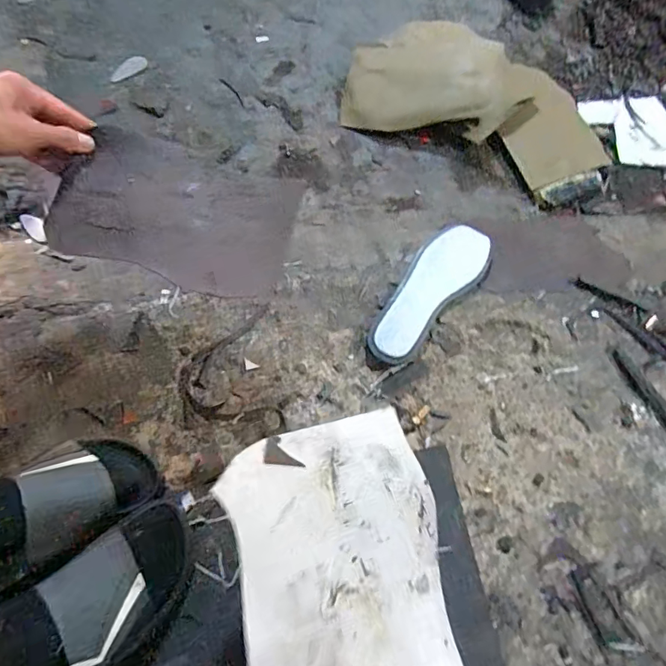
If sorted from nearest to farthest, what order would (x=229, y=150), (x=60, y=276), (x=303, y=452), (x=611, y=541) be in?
(x=303, y=452) < (x=611, y=541) < (x=60, y=276) < (x=229, y=150)

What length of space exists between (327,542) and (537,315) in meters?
0.420

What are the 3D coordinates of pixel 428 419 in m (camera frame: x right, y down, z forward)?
(0.122, 0.112, 0.594)

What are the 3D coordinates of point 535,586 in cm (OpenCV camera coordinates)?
(22.8, 28.5, 52.1)

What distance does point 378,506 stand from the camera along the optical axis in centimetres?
43.4

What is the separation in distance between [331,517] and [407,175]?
595 millimetres

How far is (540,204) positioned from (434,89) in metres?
0.271

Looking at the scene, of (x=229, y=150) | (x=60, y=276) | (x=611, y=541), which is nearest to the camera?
(x=611, y=541)

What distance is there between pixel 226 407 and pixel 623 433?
1.662ft

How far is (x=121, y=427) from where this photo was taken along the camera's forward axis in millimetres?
547

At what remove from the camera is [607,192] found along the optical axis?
80.3 centimetres

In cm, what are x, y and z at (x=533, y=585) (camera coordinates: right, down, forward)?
(22.6, 28.4, 52.1)

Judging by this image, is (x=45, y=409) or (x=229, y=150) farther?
(x=229, y=150)

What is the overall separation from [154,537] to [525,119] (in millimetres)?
860

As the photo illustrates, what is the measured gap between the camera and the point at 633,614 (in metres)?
0.509

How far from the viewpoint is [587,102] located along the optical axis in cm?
88.6

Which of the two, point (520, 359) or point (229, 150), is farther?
point (229, 150)

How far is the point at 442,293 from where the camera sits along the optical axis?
636 mm

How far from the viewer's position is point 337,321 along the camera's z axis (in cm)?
62.6

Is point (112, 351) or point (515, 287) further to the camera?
point (515, 287)

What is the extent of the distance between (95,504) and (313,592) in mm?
239

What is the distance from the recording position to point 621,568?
0.530m

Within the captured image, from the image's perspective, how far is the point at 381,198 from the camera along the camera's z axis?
0.781 meters
